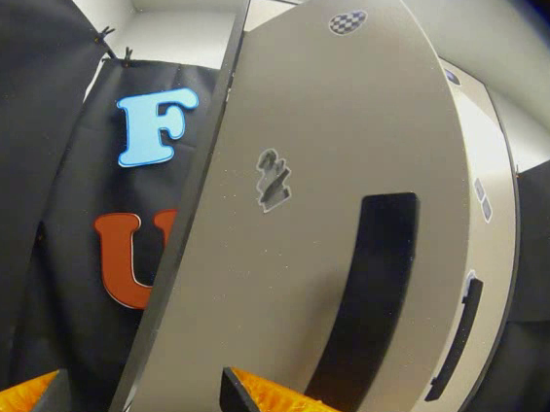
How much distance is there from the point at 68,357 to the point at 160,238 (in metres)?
0.516

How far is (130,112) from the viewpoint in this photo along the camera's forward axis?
92.1 cm

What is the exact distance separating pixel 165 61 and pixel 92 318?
1.044m

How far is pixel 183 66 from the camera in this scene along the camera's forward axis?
1.015 meters

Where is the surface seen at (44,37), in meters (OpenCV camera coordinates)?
(-0.566, -0.583, 0.592)

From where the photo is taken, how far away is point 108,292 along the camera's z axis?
2.566ft

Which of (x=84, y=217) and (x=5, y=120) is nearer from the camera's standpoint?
(x=5, y=120)

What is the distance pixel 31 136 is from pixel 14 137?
6.9 centimetres

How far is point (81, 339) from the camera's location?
0.719m

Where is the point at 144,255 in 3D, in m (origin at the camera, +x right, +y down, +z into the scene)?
(-0.366, 0.158, 0.828)

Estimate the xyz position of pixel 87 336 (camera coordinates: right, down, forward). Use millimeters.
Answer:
(-525, 441, 727)

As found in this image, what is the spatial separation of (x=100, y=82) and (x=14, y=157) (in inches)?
20.25

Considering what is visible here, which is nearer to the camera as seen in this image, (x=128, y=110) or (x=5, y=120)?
(x=5, y=120)

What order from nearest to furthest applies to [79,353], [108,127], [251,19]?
[251,19] < [79,353] < [108,127]

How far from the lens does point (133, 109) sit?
3.040 ft

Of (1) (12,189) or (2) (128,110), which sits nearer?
(1) (12,189)

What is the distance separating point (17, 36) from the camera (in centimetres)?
48.8

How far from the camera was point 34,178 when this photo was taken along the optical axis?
68.3 cm

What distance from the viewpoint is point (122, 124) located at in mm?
913

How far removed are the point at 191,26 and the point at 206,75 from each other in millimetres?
1150

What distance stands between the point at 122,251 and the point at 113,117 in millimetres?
514

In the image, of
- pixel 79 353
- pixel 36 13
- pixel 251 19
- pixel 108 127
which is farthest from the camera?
pixel 108 127

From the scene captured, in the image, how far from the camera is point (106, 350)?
0.738 m
